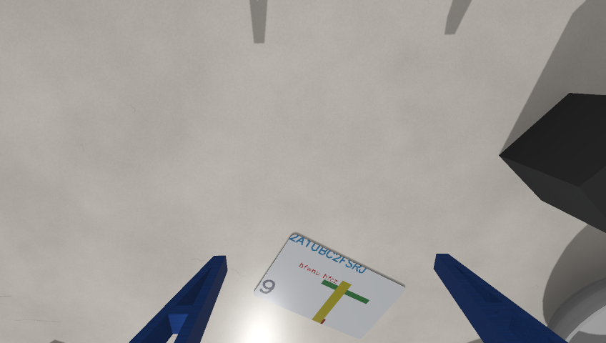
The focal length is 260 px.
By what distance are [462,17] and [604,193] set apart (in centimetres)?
9.2

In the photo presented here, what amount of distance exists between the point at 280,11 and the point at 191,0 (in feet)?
0.13

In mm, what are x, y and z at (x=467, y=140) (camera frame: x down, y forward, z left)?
(-16, 137, -87)

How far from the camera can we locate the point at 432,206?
150mm

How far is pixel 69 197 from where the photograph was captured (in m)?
0.14

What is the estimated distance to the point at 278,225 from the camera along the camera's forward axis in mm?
152

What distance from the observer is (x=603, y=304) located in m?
0.14

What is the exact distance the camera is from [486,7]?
116mm

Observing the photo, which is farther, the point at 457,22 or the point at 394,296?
the point at 394,296

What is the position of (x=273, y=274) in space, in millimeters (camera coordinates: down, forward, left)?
(64, 163, 19)

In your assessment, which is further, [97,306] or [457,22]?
[97,306]

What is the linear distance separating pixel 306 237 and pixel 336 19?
115 mm

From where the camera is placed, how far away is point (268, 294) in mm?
169

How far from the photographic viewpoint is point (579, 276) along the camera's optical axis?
0.563 ft

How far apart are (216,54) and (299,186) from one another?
0.253 feet

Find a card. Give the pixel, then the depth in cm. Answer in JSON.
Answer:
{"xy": [327, 287], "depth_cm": 16.8}

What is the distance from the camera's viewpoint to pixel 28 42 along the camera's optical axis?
0.12 m

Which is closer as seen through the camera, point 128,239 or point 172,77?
point 172,77

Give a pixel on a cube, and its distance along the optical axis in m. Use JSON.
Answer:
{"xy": [567, 158], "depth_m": 0.111}
